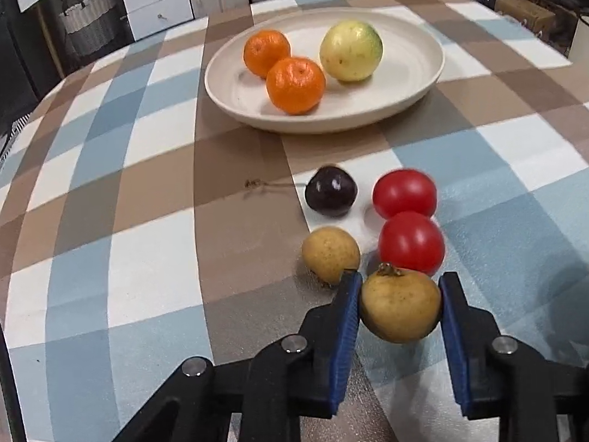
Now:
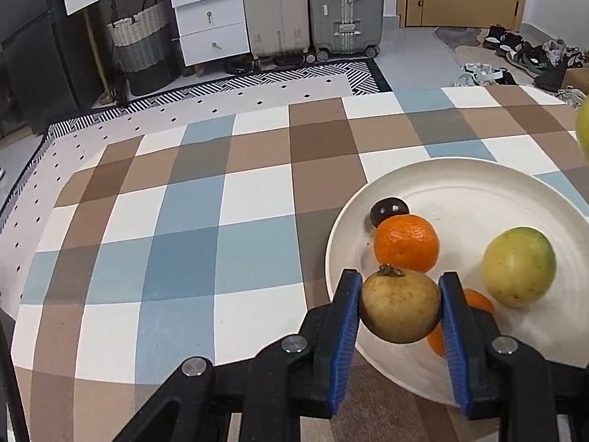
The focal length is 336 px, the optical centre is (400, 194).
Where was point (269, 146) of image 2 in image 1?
[190, 39]
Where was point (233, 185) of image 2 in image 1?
[160, 64]
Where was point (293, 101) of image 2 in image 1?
hidden
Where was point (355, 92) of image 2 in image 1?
hidden
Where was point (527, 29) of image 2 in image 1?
out of view
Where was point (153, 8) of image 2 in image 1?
out of view
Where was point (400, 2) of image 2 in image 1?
out of view
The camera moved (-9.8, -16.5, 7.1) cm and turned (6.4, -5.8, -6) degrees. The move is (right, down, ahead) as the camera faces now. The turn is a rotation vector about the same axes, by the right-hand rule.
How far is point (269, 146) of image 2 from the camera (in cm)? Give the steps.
Same point in image 1: (190, 39)
Lens distortion: too large to triangulate
Depth ≈ 40.1 cm
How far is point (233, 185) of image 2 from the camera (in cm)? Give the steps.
Same point in image 1: (160, 64)
Lens distortion: too large to triangulate
Depth ≈ 34.7 cm
